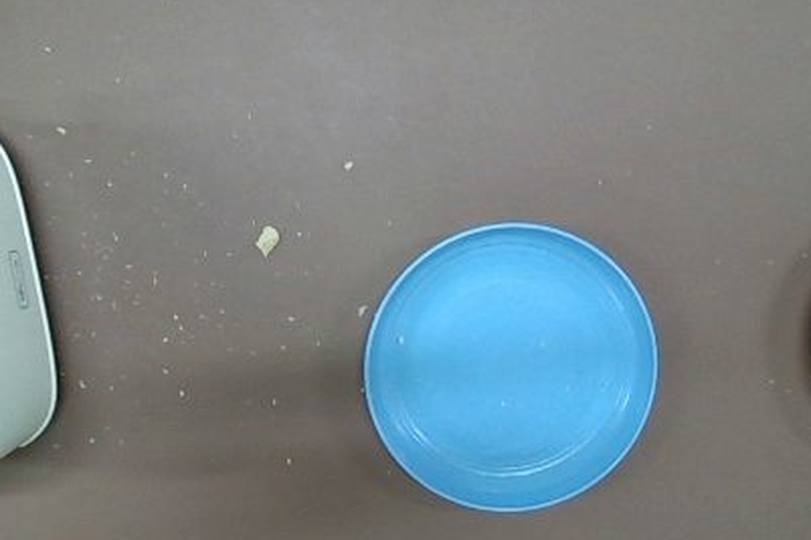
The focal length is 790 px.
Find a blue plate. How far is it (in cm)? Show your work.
Position in the image: (508, 365)
Edge pixels: (407, 471), (614, 264)
Apparent span = sqrt((614 - 407)^2 + (471 - 264)^2) = 293 px
Actual span ≈ 20.0 cm
Distance from the camera = focal length * actual span / apparent span = 790 * 20.0 / 293 = 53.9 cm
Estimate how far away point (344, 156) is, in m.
0.54
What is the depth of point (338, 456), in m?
0.56
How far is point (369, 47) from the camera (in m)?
0.53
